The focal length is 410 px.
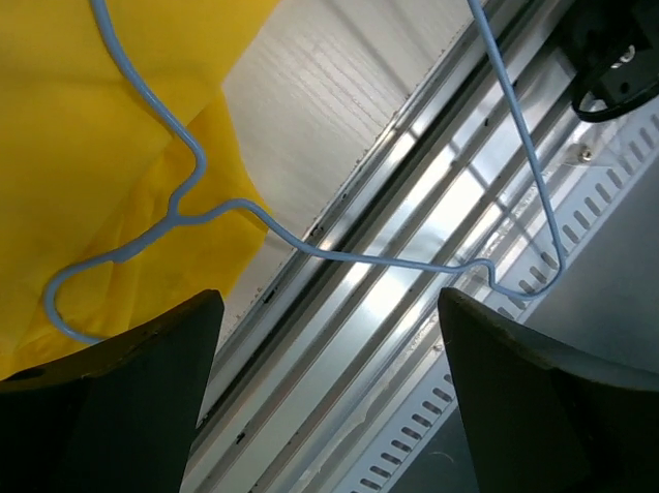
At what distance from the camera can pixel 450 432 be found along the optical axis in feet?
0.899

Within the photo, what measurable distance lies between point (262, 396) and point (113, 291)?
0.097 meters

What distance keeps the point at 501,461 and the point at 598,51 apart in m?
0.229

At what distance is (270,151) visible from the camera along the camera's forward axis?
0.193 meters

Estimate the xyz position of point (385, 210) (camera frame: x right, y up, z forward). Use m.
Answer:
(0.031, 0.020, 0.225)

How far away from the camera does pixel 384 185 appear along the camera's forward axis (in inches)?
9.01

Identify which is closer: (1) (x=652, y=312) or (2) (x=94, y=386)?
(2) (x=94, y=386)

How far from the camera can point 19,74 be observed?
0.451 feet

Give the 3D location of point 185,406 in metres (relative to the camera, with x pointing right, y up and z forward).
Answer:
(-0.041, -0.046, 0.114)

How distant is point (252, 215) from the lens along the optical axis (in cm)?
19.4

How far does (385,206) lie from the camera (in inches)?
8.89

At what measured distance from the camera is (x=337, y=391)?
240 mm

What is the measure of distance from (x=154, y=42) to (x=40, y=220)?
0.082m

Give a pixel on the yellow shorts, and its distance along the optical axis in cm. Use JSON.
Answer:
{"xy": [91, 154], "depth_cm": 15.4}

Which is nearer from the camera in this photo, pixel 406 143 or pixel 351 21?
pixel 351 21

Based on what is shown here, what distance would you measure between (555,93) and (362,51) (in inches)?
4.78

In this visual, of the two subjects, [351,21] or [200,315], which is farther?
[351,21]

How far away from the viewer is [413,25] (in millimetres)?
198

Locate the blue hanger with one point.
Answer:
[306, 247]
